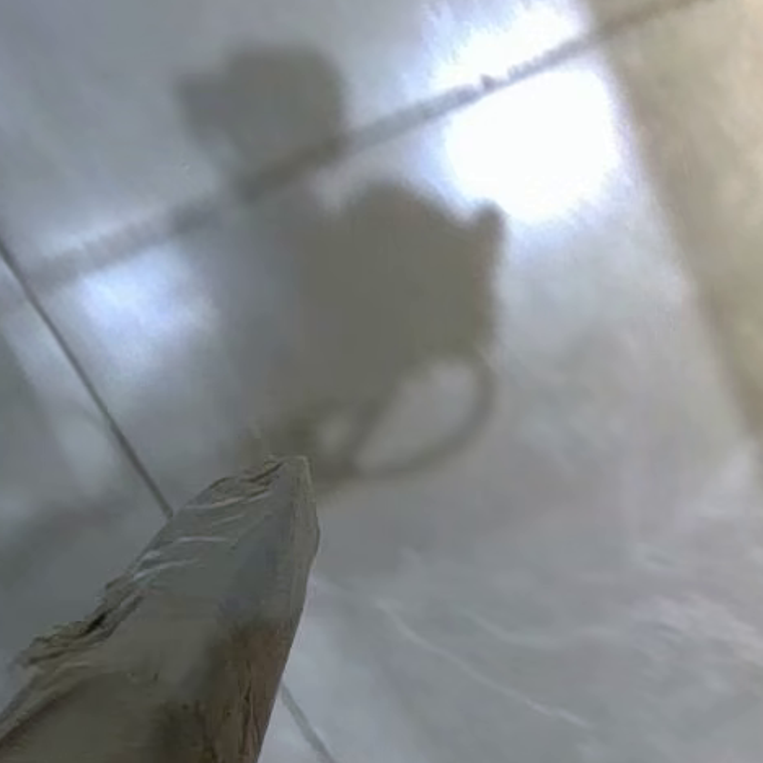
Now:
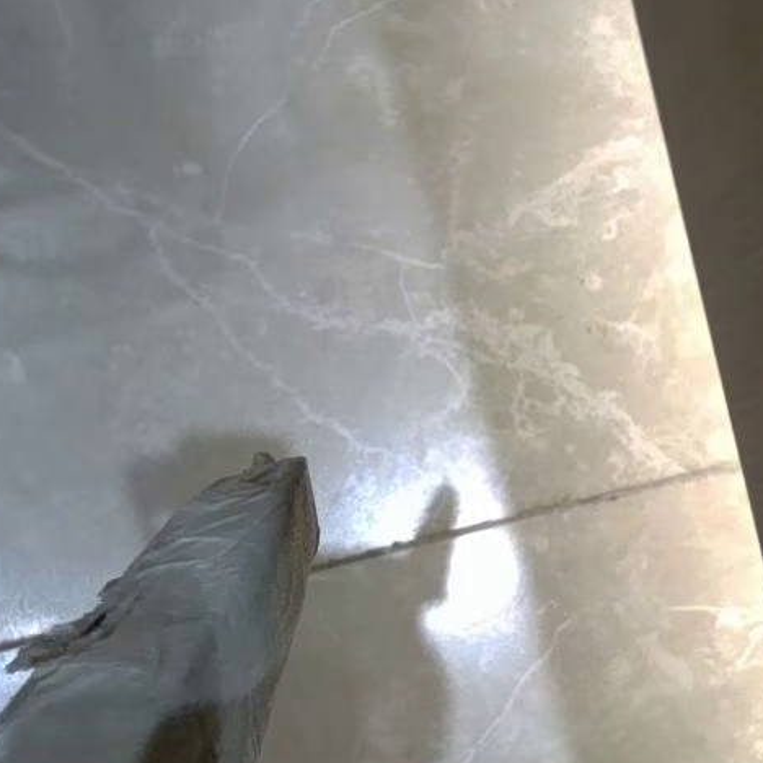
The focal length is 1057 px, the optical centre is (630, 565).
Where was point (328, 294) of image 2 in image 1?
out of view
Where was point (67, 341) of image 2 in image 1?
out of view
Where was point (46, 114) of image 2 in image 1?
out of view
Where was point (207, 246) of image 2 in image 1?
out of view
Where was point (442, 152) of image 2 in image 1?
out of view
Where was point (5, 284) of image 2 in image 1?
out of view
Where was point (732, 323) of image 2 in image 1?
out of view
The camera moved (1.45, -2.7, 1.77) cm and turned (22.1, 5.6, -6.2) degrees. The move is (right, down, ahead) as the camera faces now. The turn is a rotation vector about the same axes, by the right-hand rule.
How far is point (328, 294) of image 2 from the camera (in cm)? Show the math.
In image 1: out of view, so can't triangulate
Estimated depth ≈ 58.8 cm
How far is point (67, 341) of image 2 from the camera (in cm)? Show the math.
In image 1: out of view, so can't triangulate
Estimated depth ≈ 55.5 cm
